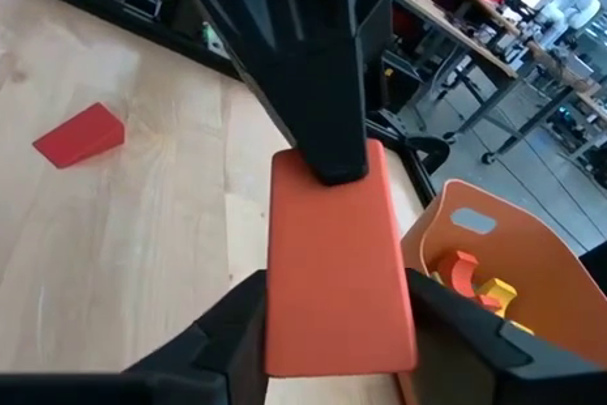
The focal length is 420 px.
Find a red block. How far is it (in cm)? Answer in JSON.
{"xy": [90, 133], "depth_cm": 32.2}
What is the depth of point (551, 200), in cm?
411.0
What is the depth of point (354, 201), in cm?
9.8
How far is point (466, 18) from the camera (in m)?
3.687
